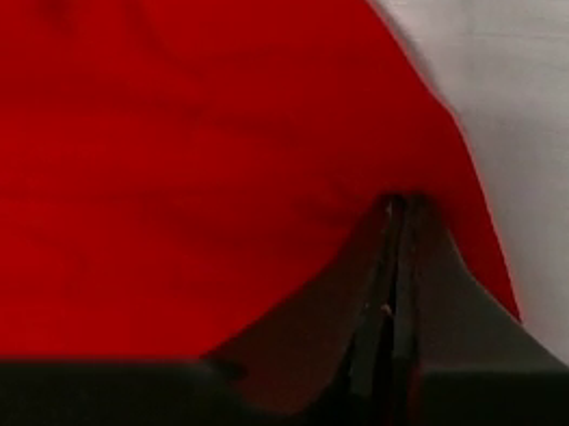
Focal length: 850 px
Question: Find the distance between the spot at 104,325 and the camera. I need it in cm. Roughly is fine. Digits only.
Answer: 16

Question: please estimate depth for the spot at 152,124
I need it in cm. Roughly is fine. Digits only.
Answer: 15

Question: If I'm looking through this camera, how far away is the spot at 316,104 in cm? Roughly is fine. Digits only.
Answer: 14

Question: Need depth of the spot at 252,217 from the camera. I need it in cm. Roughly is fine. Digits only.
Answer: 15

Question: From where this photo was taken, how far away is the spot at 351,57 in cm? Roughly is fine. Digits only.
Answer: 14

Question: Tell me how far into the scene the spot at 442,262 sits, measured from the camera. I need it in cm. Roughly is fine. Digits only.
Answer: 11

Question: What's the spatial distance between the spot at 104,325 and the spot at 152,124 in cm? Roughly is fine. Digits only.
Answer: 4

